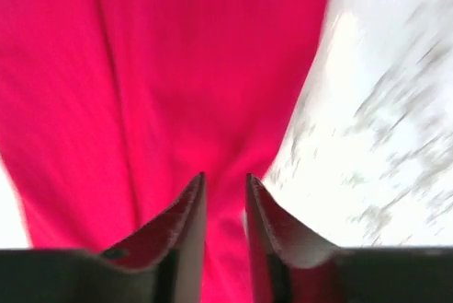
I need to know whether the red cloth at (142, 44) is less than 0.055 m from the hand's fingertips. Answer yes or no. No
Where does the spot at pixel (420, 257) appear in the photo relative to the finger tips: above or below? Below
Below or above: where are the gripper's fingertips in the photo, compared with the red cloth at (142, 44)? Below
